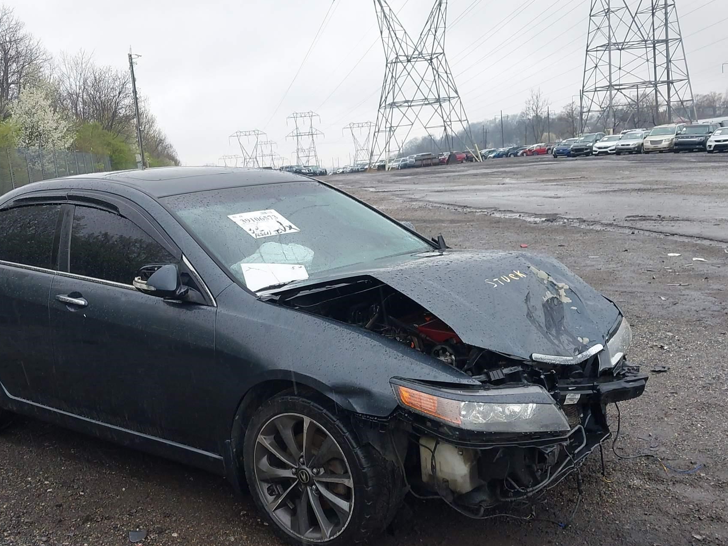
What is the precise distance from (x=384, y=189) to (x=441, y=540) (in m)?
32.0

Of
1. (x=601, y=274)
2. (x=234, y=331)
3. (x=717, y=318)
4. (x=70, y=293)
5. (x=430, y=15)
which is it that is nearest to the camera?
(x=234, y=331)

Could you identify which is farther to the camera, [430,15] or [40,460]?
[430,15]

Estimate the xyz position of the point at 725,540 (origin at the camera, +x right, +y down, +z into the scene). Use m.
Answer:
(1.58, 1.17, 3.57)

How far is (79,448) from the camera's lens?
5.00 m

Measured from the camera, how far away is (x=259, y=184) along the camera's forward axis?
483 cm

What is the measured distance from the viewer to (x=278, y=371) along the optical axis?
11.3 feet

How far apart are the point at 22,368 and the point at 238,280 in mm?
1708

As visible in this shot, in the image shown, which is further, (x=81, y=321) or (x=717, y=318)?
(x=717, y=318)

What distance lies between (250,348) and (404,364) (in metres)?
0.73

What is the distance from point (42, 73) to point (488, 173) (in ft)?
119

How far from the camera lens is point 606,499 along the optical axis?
13.0 feet

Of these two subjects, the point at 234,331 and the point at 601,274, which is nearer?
the point at 234,331

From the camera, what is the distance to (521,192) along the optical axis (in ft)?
83.4

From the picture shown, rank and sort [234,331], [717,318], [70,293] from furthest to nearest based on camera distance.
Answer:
[717,318], [70,293], [234,331]

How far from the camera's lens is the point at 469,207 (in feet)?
69.9

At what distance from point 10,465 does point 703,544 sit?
12.4 ft

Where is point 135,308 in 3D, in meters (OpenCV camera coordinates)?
(-1.15, 0.18, 4.04)

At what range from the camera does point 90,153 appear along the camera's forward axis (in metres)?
53.4

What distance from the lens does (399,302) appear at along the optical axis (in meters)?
3.90

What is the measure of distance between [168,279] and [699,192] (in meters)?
18.8

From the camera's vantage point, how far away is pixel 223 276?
3865 mm

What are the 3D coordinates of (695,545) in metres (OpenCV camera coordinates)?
(1.43, 1.18, 3.54)
